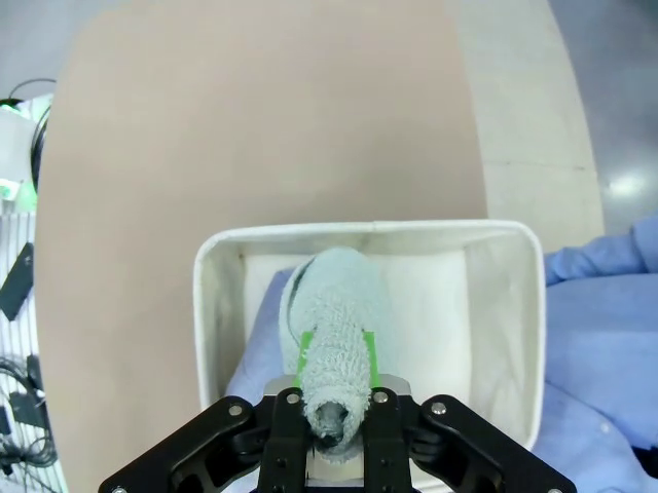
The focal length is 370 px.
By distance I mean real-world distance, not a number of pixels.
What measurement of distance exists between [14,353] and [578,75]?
236.1 cm

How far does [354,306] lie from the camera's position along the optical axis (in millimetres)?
151

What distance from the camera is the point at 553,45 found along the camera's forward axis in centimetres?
143.1

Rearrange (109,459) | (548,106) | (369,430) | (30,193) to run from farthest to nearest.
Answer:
(548,106) → (30,193) → (109,459) → (369,430)

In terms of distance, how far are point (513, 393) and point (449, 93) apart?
1.196 ft

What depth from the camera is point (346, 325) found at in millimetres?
136

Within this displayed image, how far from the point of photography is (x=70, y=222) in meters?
0.401

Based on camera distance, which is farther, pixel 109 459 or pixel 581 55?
pixel 581 55

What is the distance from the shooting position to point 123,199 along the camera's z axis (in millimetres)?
406

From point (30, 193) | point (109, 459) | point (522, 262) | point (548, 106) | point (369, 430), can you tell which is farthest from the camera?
point (548, 106)

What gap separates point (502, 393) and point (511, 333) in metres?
0.068

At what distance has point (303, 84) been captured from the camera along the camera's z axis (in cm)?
42.6

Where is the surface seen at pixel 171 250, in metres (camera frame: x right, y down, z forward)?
(-0.184, -0.005, 0.405)

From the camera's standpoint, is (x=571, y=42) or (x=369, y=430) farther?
(x=571, y=42)

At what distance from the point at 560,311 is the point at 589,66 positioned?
5.958 feet

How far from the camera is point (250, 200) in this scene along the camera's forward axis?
413mm

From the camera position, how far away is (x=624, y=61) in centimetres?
148.3

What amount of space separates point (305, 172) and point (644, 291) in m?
0.433

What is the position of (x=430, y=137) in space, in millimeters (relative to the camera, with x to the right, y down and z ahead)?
(122, -144, 428)

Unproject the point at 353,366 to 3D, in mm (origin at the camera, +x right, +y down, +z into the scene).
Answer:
(7, 35, 112)

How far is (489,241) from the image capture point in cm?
34.0

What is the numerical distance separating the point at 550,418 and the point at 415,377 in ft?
0.653

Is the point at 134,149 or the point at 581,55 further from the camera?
the point at 581,55
